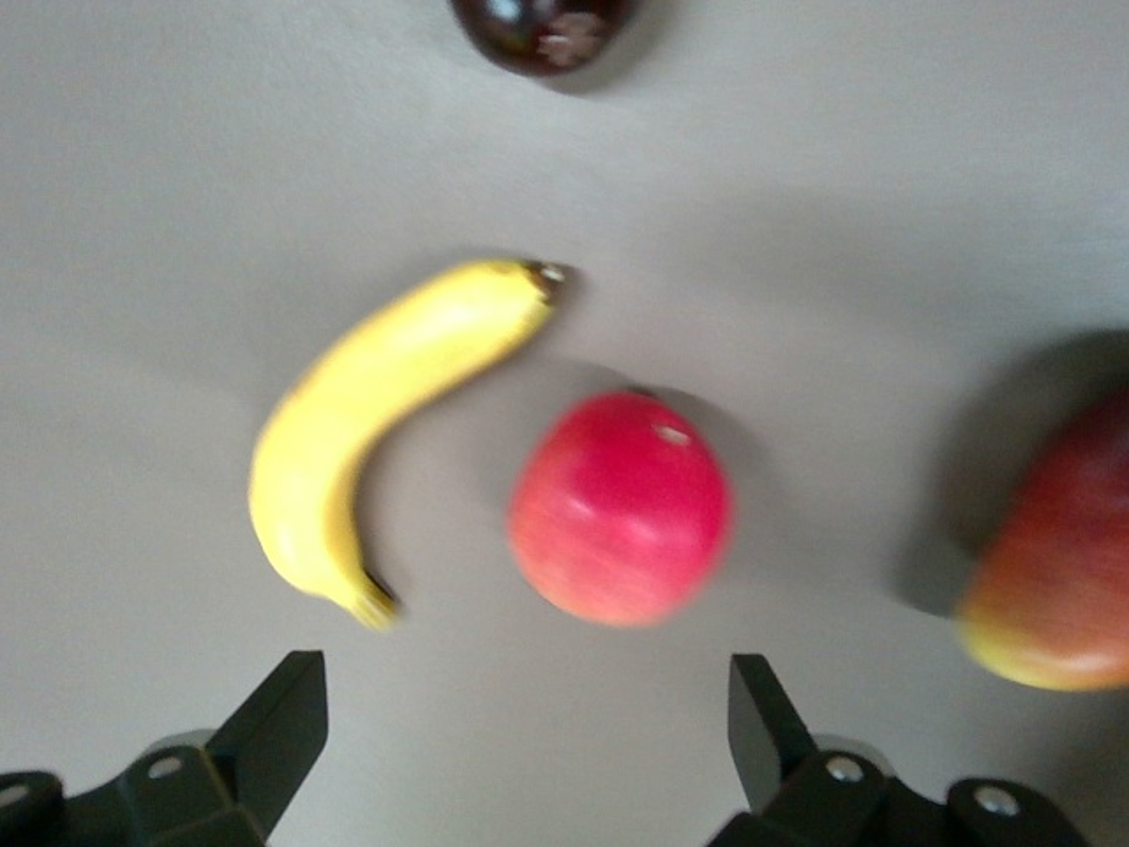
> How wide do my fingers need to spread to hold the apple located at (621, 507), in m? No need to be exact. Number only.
0.07
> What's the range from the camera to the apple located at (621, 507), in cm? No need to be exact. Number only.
21
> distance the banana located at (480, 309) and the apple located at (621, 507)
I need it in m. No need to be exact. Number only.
0.08
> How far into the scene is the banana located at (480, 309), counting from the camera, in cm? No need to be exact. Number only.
24
